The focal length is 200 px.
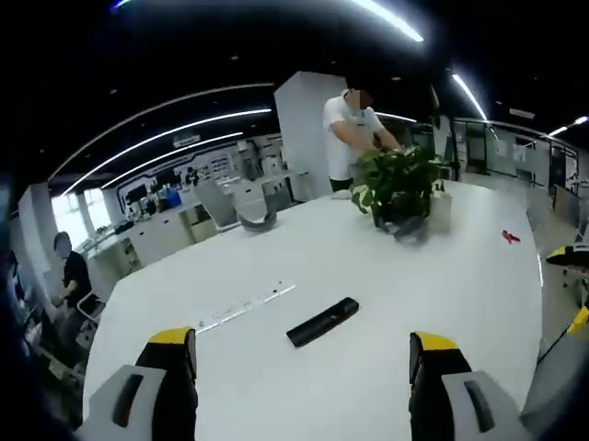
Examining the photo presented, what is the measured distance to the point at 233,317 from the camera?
1.295ft

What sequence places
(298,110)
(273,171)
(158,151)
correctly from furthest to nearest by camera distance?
(158,151) → (273,171) → (298,110)

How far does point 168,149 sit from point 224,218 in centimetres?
417.3

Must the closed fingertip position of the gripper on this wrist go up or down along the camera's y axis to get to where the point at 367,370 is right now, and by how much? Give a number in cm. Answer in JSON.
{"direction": "down", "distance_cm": 15.8}

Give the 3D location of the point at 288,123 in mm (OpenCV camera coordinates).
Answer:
(-277, -1908, 2894)

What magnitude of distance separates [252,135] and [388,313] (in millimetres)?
5103

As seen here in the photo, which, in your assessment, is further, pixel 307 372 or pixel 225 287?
pixel 225 287

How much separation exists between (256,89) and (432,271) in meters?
5.003

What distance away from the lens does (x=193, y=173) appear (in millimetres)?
4234

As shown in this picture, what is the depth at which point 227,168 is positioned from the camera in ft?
14.916

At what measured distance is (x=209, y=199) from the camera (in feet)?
4.421

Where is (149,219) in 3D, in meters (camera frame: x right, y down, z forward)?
(-1.942, -0.214, 1.858)

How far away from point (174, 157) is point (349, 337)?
5.337 metres

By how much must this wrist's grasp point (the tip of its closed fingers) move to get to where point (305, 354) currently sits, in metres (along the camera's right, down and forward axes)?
(0.003, 0.153, 0.167)

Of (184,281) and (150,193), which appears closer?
(184,281)

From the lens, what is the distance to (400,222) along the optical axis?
549 millimetres

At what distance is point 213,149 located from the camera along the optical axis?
4241 millimetres

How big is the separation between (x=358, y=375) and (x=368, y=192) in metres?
0.556

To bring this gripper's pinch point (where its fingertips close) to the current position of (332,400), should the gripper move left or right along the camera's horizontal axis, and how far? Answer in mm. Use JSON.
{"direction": "right", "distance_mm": 43}

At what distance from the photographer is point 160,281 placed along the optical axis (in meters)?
0.581

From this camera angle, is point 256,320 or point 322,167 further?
point 322,167

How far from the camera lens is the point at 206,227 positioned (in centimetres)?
228.3

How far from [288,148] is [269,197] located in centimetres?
119.1

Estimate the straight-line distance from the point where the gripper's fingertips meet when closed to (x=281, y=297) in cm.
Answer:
33.3

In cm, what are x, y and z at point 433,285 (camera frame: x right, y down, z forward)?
(29.1, 11.2, 36.4)

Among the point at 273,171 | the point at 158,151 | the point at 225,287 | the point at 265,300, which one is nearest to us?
the point at 265,300

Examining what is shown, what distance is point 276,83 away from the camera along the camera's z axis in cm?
347.9
